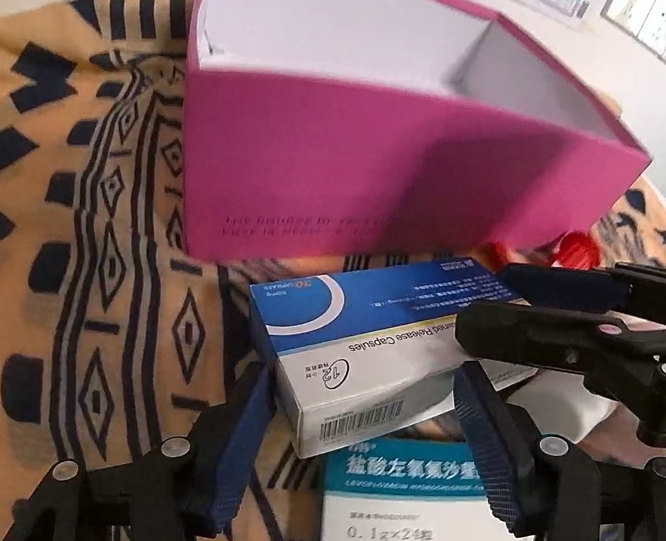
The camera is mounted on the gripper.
> In this picture, how far from the camera is point x=462, y=292? [cm]
15.3 cm
> From the viewpoint of this shot, is point x=107, y=249 under 30 cm away? Answer yes or no.
yes
> what is distance between point x=628, y=21 and point x=625, y=168
[cm]
38.5 cm
> If you measured from the camera, would point x=628, y=21 or point x=445, y=497 be closer?
point x=445, y=497
